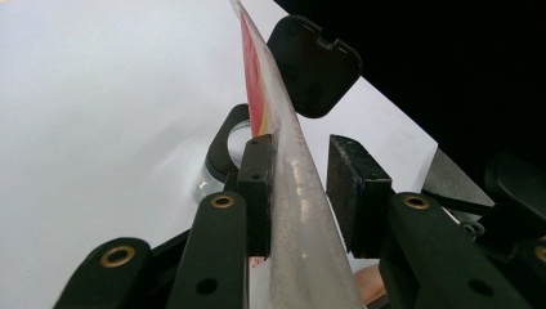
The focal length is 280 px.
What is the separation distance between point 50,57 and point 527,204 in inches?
21.60

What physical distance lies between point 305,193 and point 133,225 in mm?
208

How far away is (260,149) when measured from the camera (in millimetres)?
99

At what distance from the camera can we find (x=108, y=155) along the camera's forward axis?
0.848 feet

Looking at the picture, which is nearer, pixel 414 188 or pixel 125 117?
pixel 125 117

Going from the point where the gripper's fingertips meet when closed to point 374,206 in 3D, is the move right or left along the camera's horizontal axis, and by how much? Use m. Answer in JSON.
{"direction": "right", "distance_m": 0.019}

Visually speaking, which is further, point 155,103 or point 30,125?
point 155,103

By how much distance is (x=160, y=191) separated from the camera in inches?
10.32

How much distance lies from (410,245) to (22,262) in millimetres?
260

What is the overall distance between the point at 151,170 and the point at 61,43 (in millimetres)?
170

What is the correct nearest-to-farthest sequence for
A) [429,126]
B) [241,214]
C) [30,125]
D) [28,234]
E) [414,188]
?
[241,214]
[28,234]
[30,125]
[414,188]
[429,126]

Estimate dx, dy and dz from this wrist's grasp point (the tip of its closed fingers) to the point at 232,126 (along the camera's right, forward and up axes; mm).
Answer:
(-43, 115, 24)

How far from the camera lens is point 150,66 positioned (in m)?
0.318

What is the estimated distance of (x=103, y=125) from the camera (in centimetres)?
26.8

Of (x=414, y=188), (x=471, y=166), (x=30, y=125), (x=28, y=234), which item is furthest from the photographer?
(x=471, y=166)

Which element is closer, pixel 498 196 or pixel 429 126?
pixel 498 196

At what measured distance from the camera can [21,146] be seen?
23.4cm

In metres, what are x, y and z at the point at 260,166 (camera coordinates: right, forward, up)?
(-0.004, 0.087, -0.004)

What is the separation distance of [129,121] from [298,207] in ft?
0.832

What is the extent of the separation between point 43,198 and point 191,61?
0.693 feet

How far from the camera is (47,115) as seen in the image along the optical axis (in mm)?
253

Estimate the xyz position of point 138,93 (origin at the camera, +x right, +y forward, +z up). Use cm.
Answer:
(-14.4, 29.8, 6.6)

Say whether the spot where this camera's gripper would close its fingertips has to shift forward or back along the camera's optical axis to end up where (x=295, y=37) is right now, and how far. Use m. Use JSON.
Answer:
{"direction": "forward", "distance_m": 0.090}

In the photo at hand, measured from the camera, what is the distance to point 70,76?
0.277m

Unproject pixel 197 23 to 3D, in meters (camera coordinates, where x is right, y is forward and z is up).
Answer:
(-0.102, 0.376, 0.177)

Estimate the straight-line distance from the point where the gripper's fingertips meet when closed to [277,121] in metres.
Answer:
0.021

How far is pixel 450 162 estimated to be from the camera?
1.483 meters
